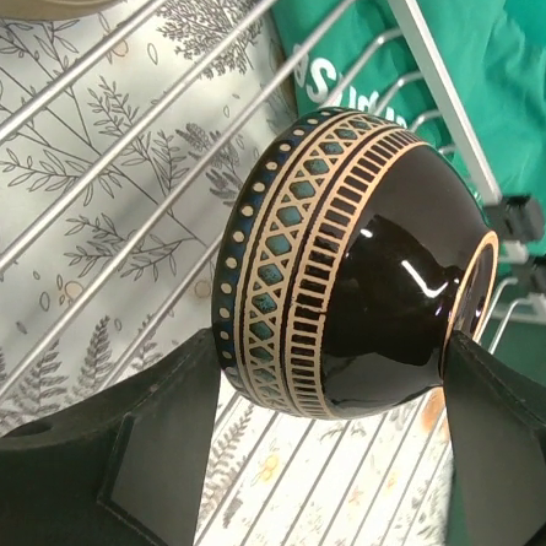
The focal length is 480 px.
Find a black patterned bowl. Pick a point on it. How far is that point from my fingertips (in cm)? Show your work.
Where the fingertips would meet: at (334, 341), depth ≈ 14.9 cm
Black patterned bowl: at (358, 249), depth ≈ 12.5 cm
Ahead = object depth - fingertip depth = 12.5 - 14.9 = -2.4 cm
Right of the fingertips ≈ 0.6 cm
Down from the fingertips ≈ -2.7 cm
Total distance = sqrt(ahead^2 + right^2 + down^2) = sqrt((-2.4)^2 + 0.6^2 + (-2.7)^2) = 3.7 cm
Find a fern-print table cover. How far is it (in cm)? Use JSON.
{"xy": [302, 493], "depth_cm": 28.2}
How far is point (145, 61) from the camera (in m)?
0.199
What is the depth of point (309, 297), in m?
0.124
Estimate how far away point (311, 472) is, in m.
0.286
